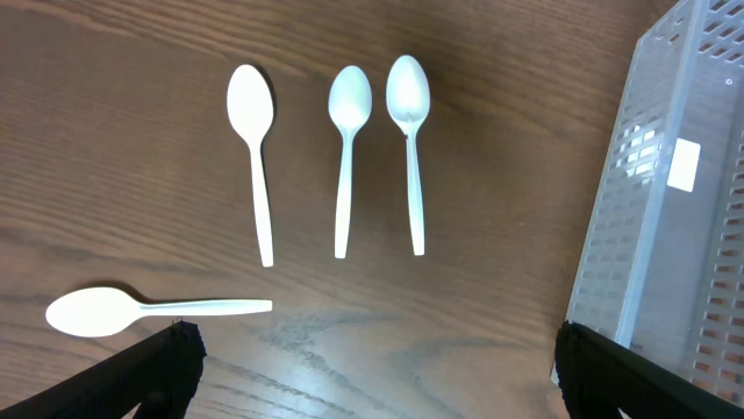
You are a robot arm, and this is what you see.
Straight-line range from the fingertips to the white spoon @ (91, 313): 30.9 cm.
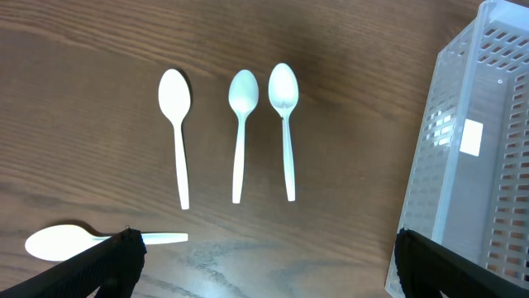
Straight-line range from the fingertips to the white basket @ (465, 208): 34.1 cm.
